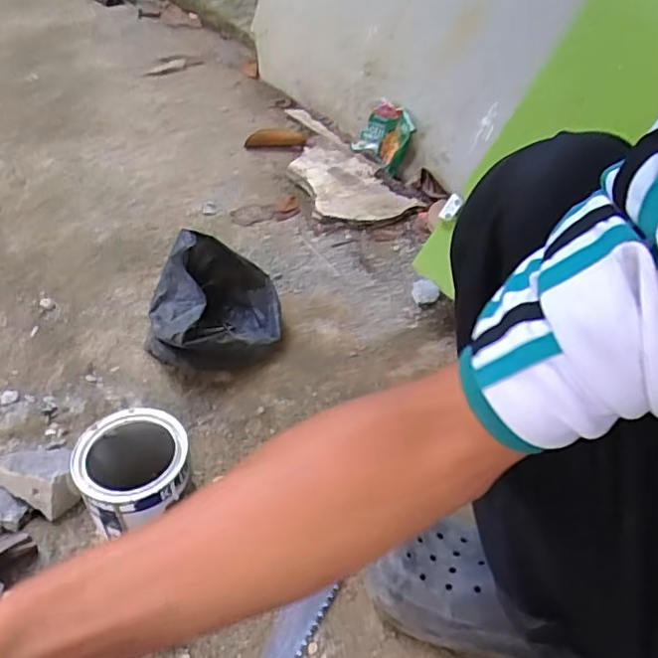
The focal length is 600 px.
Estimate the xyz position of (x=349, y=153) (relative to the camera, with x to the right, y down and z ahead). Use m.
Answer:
(0.044, -0.378, 1.304)

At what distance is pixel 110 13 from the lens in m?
1.899

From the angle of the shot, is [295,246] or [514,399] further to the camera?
[295,246]

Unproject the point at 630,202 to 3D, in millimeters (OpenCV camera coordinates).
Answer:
(132, -56, 265)

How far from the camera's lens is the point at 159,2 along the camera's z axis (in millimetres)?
2030

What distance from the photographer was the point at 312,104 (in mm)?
1492

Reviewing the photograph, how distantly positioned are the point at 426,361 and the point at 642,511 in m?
0.533

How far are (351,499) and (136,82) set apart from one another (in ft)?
4.753

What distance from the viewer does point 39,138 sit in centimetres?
124.5

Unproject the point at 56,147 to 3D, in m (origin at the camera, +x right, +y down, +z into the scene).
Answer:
(-0.556, -0.369, 1.231)

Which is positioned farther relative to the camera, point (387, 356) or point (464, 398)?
point (387, 356)

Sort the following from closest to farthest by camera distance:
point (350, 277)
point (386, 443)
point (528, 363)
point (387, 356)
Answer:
point (528, 363) → point (386, 443) → point (387, 356) → point (350, 277)

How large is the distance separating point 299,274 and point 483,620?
1.990 ft

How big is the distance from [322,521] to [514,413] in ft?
0.365

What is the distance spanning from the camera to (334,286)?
3.273ft

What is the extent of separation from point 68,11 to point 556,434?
207.6 cm

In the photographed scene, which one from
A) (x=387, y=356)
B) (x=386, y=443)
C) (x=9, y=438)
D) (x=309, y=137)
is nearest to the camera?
(x=386, y=443)

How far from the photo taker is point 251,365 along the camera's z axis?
2.792 ft

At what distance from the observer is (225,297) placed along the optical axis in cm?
91.1

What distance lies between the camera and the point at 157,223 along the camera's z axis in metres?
1.085

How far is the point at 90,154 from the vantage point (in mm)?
1229

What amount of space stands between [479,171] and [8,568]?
0.752m

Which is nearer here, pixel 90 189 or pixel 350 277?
pixel 350 277
